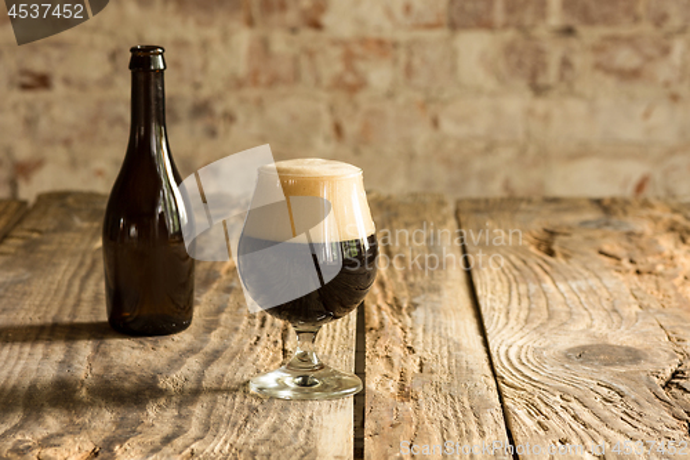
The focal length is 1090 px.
The vector from the dark brown glass bottle @ column 148, row 217 to the wood knot @ column 606, row 355 has a length of 361mm.
A string stretched from the beer glass foot @ column 305, row 384 to the beer glass @ column 307, row 264 would measure 82mm.
The camera sees the beer glass at a depth of 738mm.
The wood knot @ column 606, row 355 appears at a camera distance of 804mm.
Looking through the camera, the dark brown glass bottle @ column 148, row 217 is about 835mm away.
Judging by eye, the beer glass foot is 743mm from the camera.
